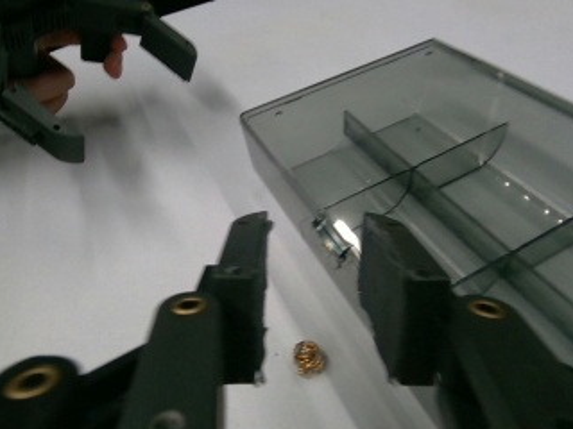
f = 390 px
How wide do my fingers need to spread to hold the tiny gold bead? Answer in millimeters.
Approximately 13 millimetres.
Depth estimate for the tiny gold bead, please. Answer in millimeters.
Approximately 151 millimetres.
